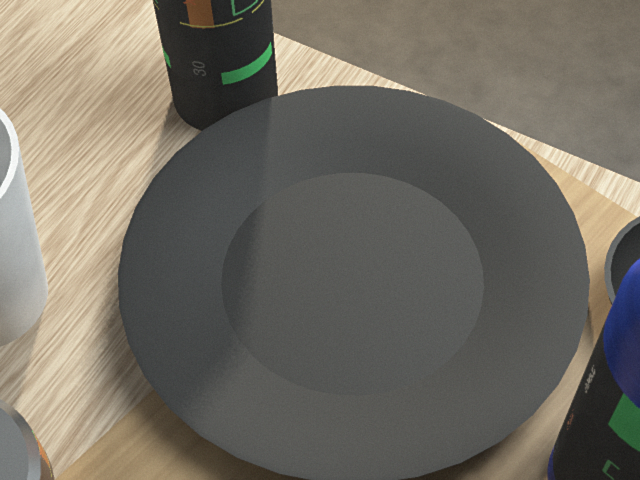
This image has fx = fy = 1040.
> Distance of point (333, 398) from the lens?
1: 47.8 centimetres
2: 69.3 centimetres
1
> Is the gap between the camera and the plate seen at (353, 284) smaller than 100 centimetres?
1: No
2: Yes
2
> How far is point (411, 255) away from the plate seen at (353, 284)?
1: 2.0 centimetres
2: 1.2 centimetres
3: 0.7 centimetres
4: 3.4 centimetres
4
> Point (232, 218) — depth?
1: 100.8 centimetres
2: 53.5 centimetres
2
> Depth of point (574, 473) from the viewer?
1: 75.8 centimetres
2: 22.9 centimetres
3: 12.6 centimetres
4: 41.7 centimetres
4
> Which has the larger depth value, point (569, 393) or point (4, 90)?
1: point (569, 393)
2: point (4, 90)
2
> Estimate the true distance between point (232, 218) and point (194, 400).
1: 19.5 centimetres
2: 10.8 centimetres
2
